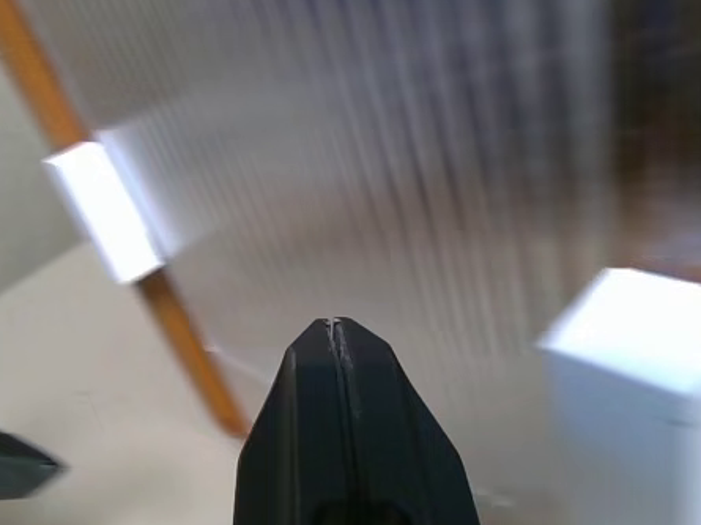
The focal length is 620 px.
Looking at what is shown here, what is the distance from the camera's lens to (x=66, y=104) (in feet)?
0.725

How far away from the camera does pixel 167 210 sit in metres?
0.223

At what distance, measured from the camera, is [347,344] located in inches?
3.58

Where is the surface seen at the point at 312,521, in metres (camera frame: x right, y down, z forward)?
(-0.004, 0.028, 0.065)

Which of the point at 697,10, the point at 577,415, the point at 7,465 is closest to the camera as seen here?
the point at 697,10

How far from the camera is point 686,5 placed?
0.258 ft

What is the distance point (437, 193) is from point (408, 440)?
6.0 cm

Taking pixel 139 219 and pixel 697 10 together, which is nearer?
pixel 697 10

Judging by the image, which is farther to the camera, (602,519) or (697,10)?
(602,519)

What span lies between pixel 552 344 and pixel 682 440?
22 mm

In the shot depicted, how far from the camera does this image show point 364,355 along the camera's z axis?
0.290ft

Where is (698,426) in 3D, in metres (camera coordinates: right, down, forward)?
(0.047, 0.023, 0.089)

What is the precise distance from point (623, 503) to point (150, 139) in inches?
6.50

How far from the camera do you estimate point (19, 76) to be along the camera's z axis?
221mm

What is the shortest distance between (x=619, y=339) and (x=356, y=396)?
40 mm

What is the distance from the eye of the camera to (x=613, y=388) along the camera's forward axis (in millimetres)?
93

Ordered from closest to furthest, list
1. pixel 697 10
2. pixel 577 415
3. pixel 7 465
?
pixel 697 10, pixel 577 415, pixel 7 465

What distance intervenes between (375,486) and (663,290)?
0.058 m

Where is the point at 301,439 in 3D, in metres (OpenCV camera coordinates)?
(-0.006, 0.021, 0.073)

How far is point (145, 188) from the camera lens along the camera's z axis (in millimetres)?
218

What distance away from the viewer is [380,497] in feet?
0.223

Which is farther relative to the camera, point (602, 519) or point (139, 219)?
point (139, 219)

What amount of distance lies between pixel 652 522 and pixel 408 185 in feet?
0.243
